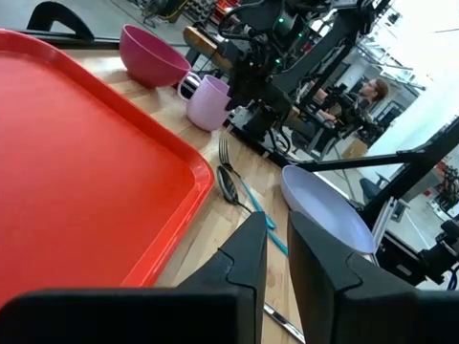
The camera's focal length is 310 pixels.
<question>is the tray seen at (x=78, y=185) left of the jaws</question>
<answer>yep</answer>
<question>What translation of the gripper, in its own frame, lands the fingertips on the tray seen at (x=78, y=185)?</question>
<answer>left: 18.9 centimetres; down: 6.3 centimetres; forward: 19.8 centimetres</answer>
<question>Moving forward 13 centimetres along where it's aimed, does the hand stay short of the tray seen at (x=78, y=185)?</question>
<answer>yep</answer>
